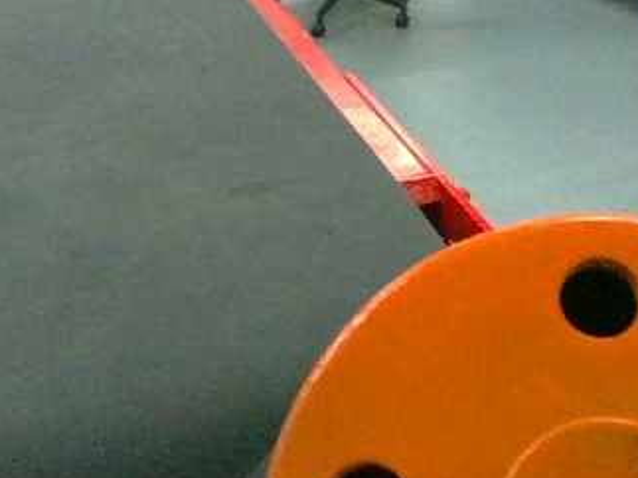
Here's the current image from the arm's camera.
Input: Given 30 mm, is the orange cap at (x=615, y=465) nearer the camera than that? Answer yes or no.
Output: no
Input: Depth estimate for pixel (x=119, y=346), please.
Output: 470 mm
Input: Pixel (x=326, y=95) is how far from the orange cap at (x=615, y=465)?
Output: 703 mm
